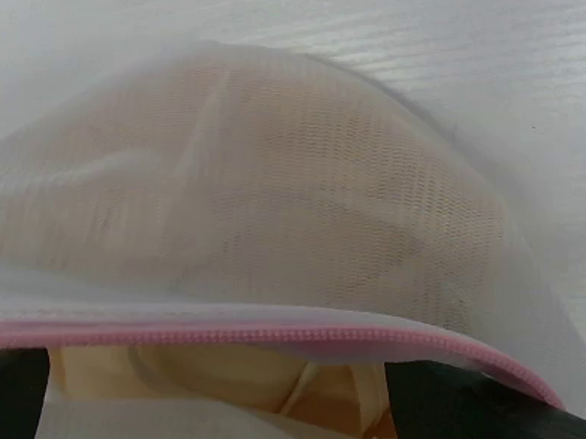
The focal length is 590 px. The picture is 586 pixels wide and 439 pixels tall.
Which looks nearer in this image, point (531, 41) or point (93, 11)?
point (531, 41)

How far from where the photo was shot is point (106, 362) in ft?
0.64

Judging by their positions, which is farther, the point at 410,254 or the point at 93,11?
the point at 93,11

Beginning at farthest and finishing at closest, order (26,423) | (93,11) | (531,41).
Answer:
(93,11) → (531,41) → (26,423)

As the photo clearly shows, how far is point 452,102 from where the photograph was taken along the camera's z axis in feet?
0.62

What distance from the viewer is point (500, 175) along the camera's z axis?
0.19m

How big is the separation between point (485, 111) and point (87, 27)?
145mm

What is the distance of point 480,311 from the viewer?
18.7 centimetres

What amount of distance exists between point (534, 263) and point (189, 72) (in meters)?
0.13

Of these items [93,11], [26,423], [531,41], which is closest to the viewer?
[26,423]

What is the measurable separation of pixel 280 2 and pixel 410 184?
7.4cm

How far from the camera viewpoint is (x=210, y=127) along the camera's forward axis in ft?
0.64

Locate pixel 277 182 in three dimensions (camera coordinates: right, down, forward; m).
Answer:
(-0.005, -0.011, 0.191)

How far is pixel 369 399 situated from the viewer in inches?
7.41

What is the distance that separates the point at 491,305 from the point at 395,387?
0.06 meters

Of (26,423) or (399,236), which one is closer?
(26,423)

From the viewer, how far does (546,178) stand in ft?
0.61

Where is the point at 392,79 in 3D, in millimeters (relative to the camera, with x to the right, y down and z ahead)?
(31, -43, 193)

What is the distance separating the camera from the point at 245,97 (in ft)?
0.64

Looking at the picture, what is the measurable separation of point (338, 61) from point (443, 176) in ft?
0.17

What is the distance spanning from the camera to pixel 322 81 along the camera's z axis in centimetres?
19.1

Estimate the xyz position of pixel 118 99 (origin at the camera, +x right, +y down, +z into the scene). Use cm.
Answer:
(-6.1, -4.2, 20.7)

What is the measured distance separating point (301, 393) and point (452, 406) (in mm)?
91
